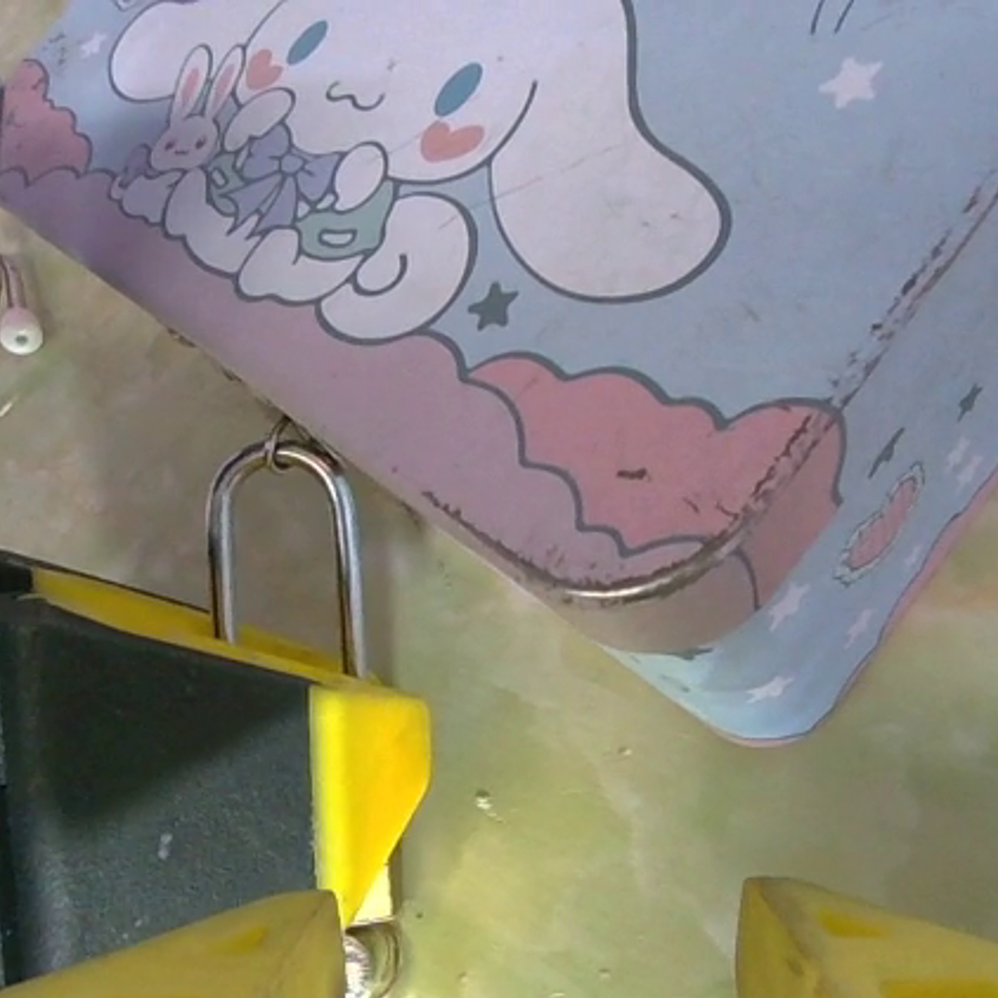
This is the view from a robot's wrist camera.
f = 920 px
The side of the gripper that the blue cartoon tin at (705, 284) is on is the right.
The shackle at (284, 554) lies roughly 0.127 meters from the fingertips.
In the pointing direction, the distance still to close between the jaws and the blue cartoon tin at (705, 284) is 0.024 meters.
